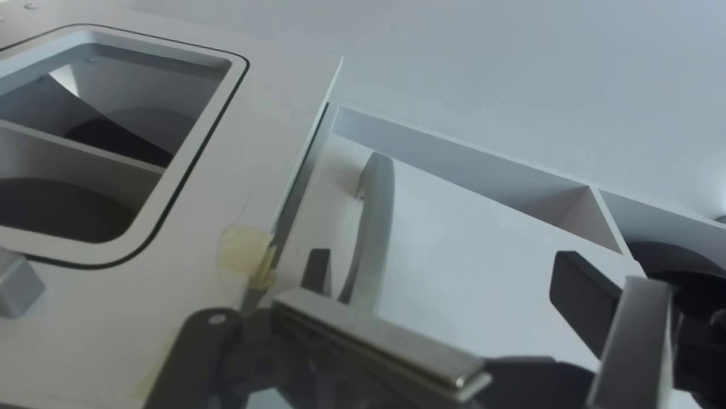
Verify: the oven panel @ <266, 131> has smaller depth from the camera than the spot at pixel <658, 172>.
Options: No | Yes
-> Yes
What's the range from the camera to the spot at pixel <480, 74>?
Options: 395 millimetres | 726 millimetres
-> 395 millimetres
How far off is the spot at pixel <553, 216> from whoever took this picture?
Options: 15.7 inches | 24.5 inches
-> 15.7 inches
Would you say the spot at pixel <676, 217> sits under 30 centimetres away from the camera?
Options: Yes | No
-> No
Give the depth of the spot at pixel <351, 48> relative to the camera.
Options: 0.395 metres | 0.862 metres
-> 0.395 metres
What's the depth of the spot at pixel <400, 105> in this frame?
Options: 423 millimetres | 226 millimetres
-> 423 millimetres
